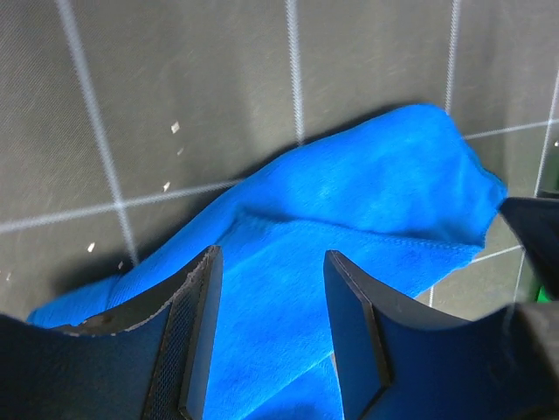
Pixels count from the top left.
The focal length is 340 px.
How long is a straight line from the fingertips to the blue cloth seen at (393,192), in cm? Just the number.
11.6
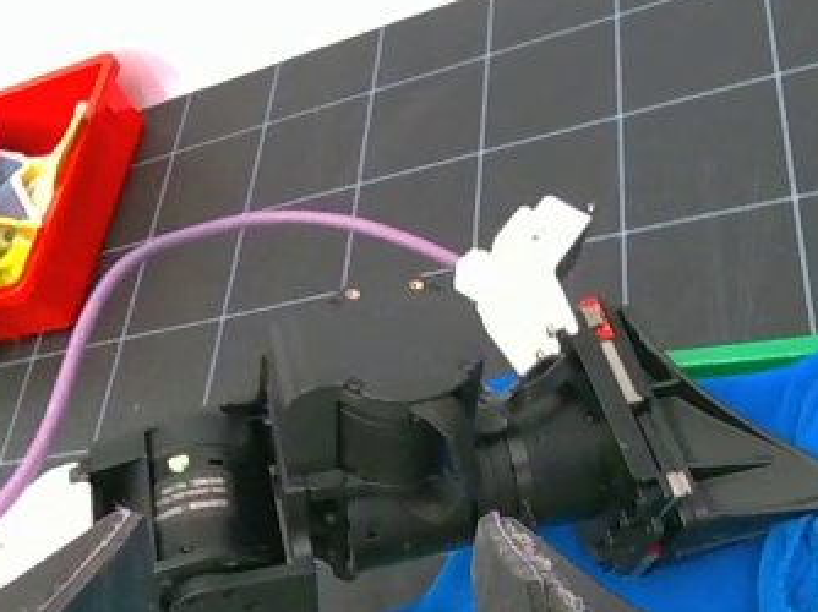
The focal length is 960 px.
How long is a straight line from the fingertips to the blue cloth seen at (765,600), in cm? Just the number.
28.0
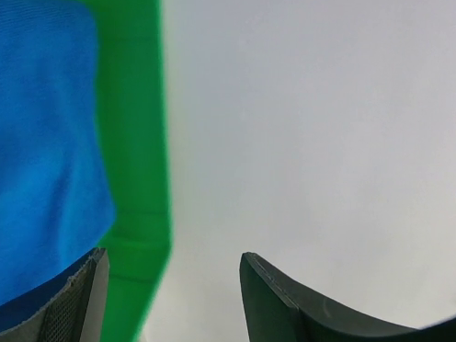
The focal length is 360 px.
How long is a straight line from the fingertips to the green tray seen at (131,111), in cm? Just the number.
14.7
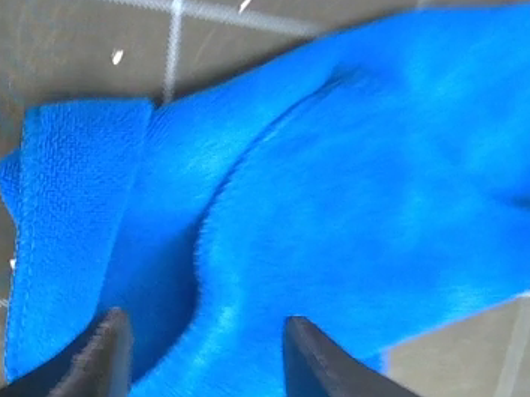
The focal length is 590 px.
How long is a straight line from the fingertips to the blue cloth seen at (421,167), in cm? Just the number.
14.3
